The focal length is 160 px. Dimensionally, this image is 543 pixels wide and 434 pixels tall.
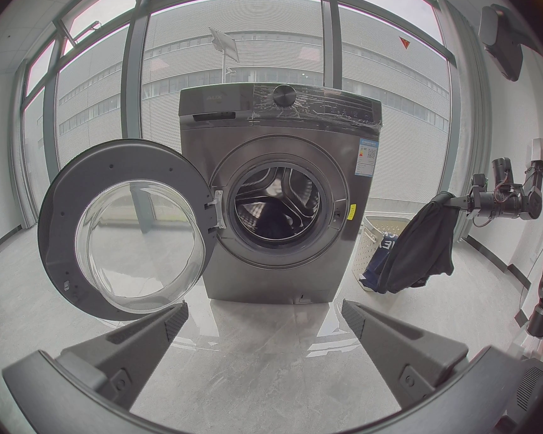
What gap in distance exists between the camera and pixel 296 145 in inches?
17.04

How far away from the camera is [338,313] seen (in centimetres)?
66.5

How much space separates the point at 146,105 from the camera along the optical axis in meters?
0.933

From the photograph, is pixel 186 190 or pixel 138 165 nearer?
pixel 138 165

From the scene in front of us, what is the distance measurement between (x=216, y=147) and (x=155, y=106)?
3.661ft

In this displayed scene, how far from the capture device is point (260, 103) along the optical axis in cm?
37.5

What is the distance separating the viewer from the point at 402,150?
3.883ft

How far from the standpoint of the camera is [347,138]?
41.8 cm

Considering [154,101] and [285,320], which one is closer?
[285,320]

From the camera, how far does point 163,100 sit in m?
0.939

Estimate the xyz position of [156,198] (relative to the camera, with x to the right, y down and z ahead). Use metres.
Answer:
(-0.245, -0.041, 0.305)

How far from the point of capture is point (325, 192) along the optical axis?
49.5cm

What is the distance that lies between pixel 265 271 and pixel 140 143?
0.559 metres

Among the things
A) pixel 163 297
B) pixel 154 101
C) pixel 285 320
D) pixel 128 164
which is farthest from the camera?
pixel 154 101

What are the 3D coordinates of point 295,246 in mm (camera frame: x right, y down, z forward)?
(86, 103, 569)

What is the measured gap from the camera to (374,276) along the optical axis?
650 mm

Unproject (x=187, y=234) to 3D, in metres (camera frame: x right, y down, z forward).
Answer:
(-0.196, 0.039, 0.354)

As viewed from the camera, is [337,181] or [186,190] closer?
[186,190]

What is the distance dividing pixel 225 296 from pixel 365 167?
74.2 cm

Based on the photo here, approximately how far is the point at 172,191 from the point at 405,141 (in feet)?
5.719

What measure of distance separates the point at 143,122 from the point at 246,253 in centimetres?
134.9

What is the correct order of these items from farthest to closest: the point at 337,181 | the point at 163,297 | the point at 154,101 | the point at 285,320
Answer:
the point at 154,101, the point at 285,320, the point at 337,181, the point at 163,297

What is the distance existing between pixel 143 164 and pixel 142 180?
3.3 cm
